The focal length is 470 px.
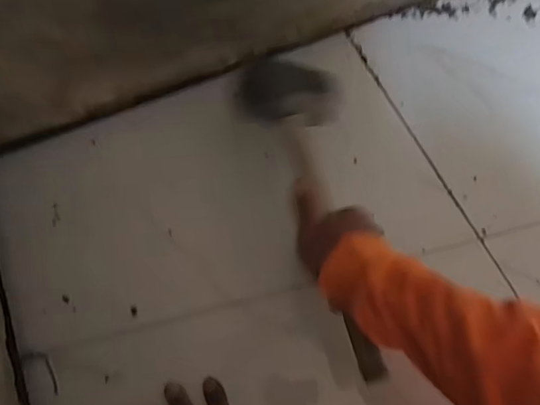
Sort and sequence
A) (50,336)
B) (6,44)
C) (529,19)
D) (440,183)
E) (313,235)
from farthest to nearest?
1. (529,19)
2. (440,183)
3. (50,336)
4. (6,44)
5. (313,235)

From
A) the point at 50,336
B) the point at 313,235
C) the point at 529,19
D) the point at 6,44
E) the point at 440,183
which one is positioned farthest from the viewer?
the point at 529,19

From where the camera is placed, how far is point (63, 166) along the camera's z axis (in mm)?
547

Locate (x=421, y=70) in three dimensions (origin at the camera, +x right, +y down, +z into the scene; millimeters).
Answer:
(194, -169, 596)

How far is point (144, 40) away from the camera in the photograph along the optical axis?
0.487 m

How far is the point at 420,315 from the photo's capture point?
0.296 metres

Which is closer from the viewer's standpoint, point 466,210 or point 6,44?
point 6,44

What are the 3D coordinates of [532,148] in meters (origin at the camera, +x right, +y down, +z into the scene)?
(0.309, -0.064, 0.549)

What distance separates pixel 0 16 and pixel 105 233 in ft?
0.745

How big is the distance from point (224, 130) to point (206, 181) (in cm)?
6.0

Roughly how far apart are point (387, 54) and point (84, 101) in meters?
0.381

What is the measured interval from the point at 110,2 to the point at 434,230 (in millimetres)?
398

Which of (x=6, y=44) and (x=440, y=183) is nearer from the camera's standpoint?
(x=6, y=44)

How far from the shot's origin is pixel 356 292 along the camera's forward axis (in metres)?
0.328

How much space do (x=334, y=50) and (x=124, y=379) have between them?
0.461 m

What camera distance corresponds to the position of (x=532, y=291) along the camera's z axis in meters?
0.482

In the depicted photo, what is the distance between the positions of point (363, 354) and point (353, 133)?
0.911 ft

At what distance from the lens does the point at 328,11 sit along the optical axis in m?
0.565

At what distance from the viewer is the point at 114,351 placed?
46.6 centimetres

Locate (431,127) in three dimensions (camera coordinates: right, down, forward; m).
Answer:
(0.195, -0.090, 0.562)

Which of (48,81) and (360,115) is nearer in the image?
(48,81)

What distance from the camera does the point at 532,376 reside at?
0.244 m

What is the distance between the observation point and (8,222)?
527mm
